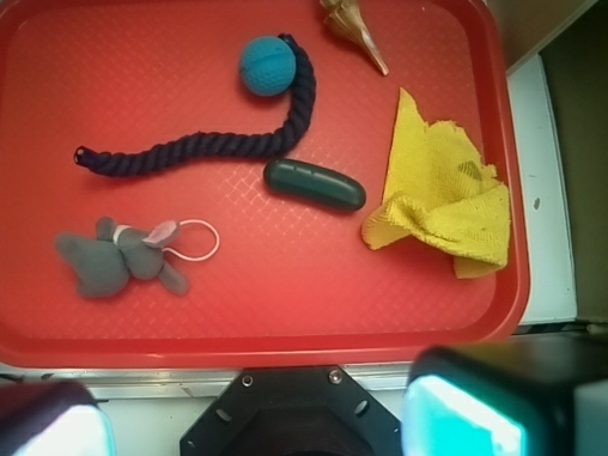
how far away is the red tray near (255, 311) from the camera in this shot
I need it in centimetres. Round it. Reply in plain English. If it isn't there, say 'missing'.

Around 28cm.

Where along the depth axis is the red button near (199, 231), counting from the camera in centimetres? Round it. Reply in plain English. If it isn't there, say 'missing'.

missing

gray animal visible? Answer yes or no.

Yes

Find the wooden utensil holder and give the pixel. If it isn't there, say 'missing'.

missing

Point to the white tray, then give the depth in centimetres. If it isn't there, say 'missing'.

missing

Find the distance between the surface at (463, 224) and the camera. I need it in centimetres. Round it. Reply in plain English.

The depth is 28cm.

